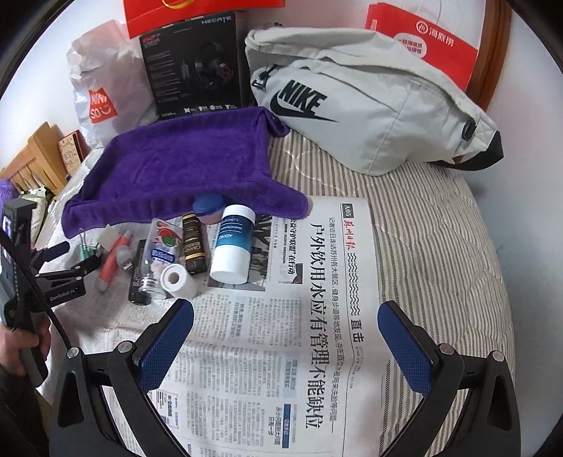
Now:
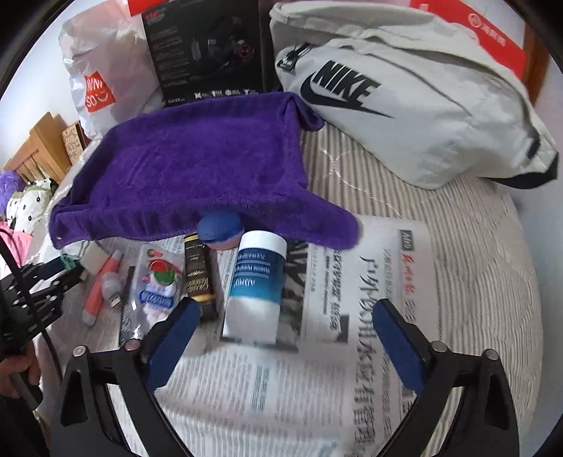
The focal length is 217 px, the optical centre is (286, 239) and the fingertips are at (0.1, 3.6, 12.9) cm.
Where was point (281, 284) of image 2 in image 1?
[251, 243]
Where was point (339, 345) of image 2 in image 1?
[296, 286]
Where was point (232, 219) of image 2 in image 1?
[217, 199]
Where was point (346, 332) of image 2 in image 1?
[300, 276]
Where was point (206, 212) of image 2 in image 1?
[199, 195]
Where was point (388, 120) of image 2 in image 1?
[334, 124]
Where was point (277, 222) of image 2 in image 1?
[248, 201]
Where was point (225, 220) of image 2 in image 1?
[212, 199]
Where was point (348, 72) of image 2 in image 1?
[304, 89]
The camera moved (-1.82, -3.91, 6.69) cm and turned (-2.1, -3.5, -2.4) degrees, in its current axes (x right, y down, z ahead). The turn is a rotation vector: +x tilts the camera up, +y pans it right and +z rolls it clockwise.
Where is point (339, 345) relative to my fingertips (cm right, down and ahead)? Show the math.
Match in image 1: (296, 286)
Lens distortion: too large to triangulate
Estimated depth ≈ 14.0 cm
Right of the camera ≈ 3.9 cm
Down from the camera ≈ 7.7 cm
Offset = (right, down, depth) - fingertips = (3.9, 7.7, 14.0) - (0.1, 3.6, 12.9) = (3.8, 4.1, 1.1) cm
Between the fingers? no
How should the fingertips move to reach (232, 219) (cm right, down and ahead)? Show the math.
Match in image 1: (217, 199)
Lens distortion: too large to triangulate
Estimated depth ≈ 15.5 cm
Right of the camera = (x - centre x) · depth / focal length = (232 - 286) · 15.5 / 217 = -3.9 cm
Down from the camera = (y - centre y) · depth / focal length = (219 - 239) · 15.5 / 217 = -1.4 cm
Offset = (right, down, depth) - fingertips = (-3.9, -1.4, 15.5) - (0.1, 3.6, 12.9) = (-4.0, -5.0, 2.6) cm
Between the fingers? no
